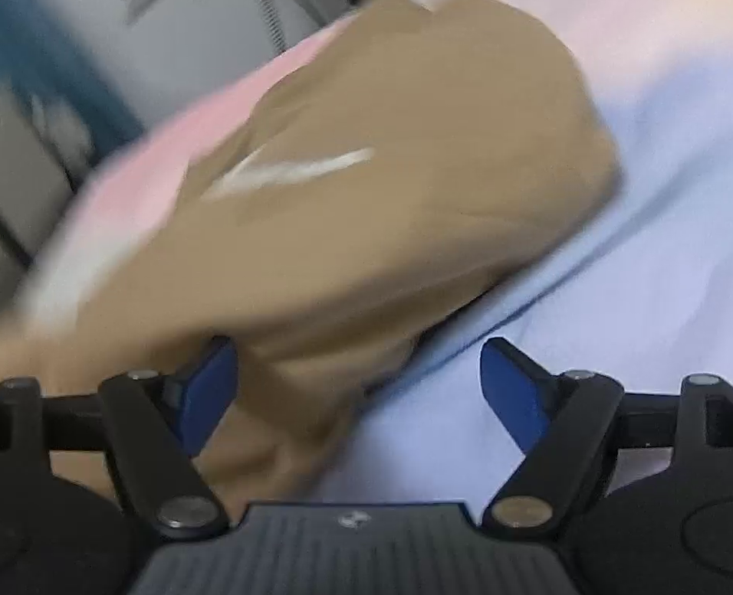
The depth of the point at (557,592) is 5.0 cm.
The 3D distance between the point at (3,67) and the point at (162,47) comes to 61.7 cm.
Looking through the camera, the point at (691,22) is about 22.7 cm away.
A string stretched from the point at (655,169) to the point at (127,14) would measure 184.7 cm.
